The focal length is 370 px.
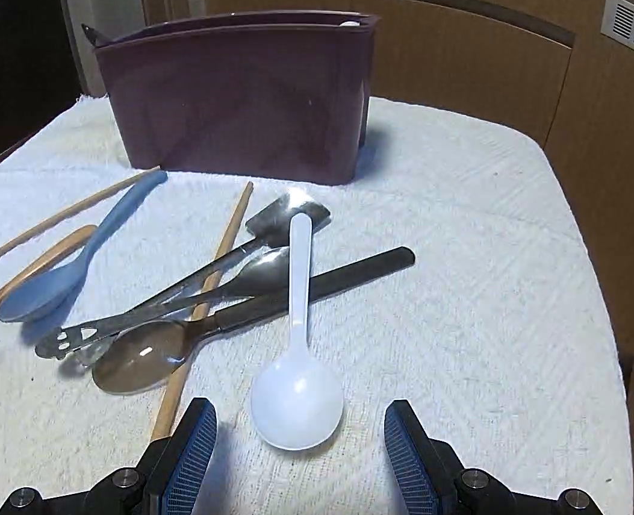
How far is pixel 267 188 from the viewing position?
0.235 metres

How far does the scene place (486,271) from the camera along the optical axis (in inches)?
7.34

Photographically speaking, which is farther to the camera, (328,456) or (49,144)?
(49,144)

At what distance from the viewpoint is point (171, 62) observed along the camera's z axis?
193mm

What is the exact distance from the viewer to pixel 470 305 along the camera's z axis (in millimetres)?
170

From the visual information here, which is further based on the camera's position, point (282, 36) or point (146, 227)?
point (146, 227)

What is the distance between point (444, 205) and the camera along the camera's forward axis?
0.740 ft

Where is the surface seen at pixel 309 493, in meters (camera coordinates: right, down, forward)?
(-0.002, 0.081, 0.109)

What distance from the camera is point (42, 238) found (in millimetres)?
208

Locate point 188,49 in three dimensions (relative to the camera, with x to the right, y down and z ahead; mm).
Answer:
(-72, -126, 185)

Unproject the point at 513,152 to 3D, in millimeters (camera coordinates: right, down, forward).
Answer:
(176, -100, 292)

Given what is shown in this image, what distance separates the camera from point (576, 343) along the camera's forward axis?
153 millimetres

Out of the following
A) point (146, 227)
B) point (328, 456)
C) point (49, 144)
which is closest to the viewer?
point (328, 456)

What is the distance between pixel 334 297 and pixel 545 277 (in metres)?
0.125

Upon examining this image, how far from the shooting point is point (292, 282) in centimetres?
17.1

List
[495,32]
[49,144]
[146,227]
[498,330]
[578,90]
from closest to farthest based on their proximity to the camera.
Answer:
[498,330] < [146,227] < [49,144] < [578,90] < [495,32]

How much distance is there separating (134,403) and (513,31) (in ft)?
2.305

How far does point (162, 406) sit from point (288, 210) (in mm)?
126

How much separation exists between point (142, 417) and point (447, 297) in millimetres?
148

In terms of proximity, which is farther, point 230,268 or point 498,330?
point 230,268

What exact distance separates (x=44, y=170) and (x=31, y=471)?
0.947ft

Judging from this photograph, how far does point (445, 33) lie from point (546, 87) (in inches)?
8.00

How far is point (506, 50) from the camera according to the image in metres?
0.510
